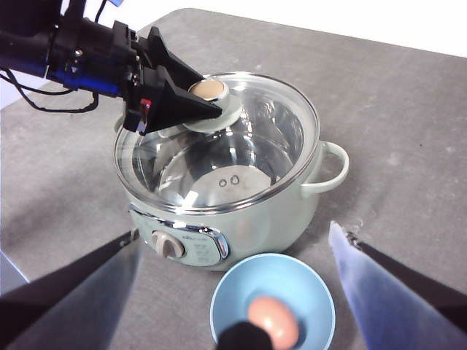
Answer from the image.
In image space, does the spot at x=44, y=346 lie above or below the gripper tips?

below

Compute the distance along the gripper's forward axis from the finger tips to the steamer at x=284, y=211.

187 millimeters

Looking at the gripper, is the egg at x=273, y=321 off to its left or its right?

right

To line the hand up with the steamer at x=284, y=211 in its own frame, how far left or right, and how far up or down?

right 48 millimeters, down 87 millimeters

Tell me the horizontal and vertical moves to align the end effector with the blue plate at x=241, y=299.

right 3 millimeters, down 189 millimeters

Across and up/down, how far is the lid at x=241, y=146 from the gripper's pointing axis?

right 4 millimeters, down 65 millimeters

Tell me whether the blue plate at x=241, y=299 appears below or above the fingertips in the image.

below

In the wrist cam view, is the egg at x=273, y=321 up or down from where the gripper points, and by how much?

down 182 millimeters

